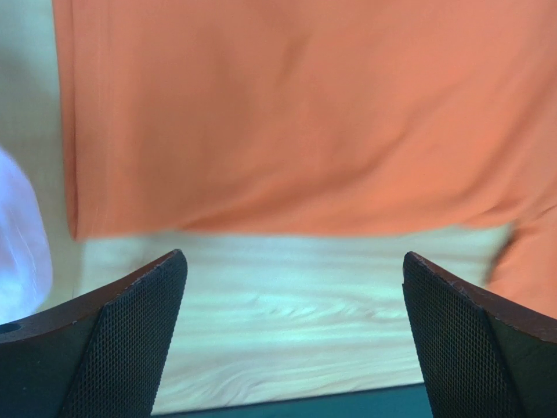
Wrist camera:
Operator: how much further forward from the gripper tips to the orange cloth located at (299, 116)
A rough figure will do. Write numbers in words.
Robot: Fourteen centimetres
